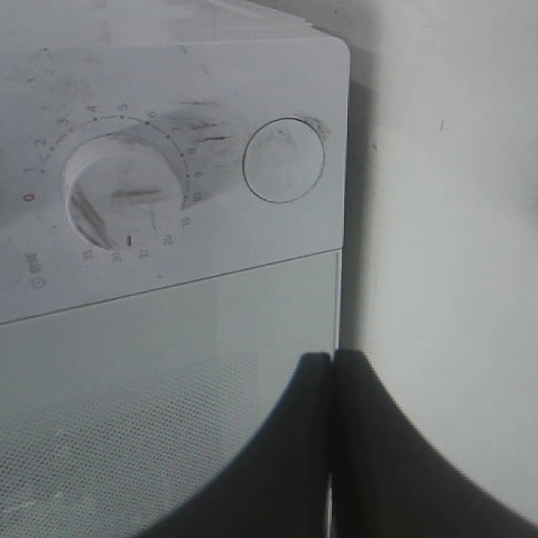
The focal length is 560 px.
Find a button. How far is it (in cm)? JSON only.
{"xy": [283, 160], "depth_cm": 22.5}
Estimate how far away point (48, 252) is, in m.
0.199
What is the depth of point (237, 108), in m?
0.207
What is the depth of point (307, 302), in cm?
26.3
